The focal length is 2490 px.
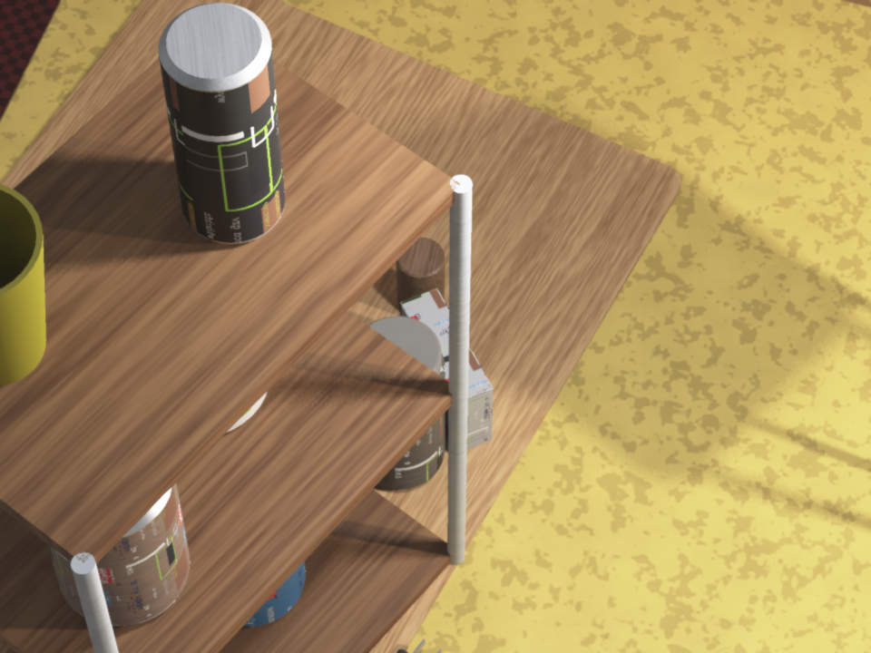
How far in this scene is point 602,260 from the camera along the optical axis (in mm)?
1771

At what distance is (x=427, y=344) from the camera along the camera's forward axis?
1.579m

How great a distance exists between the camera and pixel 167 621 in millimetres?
1381

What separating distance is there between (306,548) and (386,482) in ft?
0.843

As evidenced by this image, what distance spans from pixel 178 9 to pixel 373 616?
1.762 feet

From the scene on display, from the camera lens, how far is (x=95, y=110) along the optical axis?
1.843 metres

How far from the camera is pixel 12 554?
4.605 feet

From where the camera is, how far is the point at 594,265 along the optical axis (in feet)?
5.803

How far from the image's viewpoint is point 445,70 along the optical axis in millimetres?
1865

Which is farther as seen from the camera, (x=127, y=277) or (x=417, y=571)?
(x=417, y=571)

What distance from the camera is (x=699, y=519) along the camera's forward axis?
5.452 ft

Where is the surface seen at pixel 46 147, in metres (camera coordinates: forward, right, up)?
(1.825, -0.284, 0.131)

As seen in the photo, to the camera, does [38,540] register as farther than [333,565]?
No

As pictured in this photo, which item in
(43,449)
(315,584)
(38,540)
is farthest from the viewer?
(315,584)

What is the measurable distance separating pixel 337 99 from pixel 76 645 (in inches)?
23.60

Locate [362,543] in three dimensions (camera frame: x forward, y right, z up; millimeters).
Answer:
(1638, -48, -143)

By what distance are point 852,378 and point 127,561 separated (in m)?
0.613
